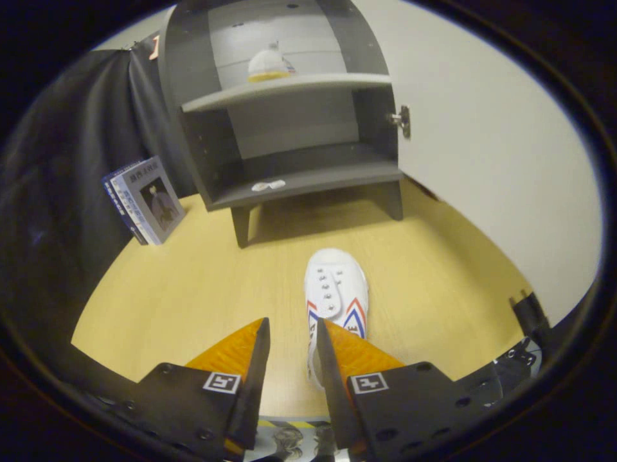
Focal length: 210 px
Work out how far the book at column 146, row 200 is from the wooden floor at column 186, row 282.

29.3 centimeters

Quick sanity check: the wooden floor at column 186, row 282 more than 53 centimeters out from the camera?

nope

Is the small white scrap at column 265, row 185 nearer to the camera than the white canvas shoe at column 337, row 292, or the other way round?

the white canvas shoe

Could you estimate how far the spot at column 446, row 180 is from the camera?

22.5 centimeters

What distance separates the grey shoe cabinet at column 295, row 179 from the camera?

36.1 centimeters

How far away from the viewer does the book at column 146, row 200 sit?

43.2 centimeters

